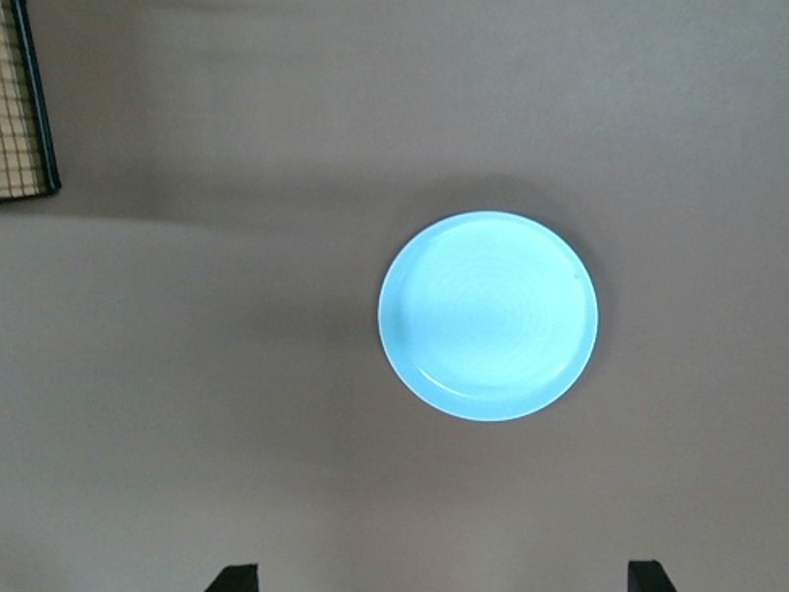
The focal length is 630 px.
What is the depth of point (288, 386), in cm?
57.1
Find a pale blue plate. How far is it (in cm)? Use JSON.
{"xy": [489, 315], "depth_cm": 53.8}
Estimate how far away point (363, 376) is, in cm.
56.5
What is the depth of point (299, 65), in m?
0.477
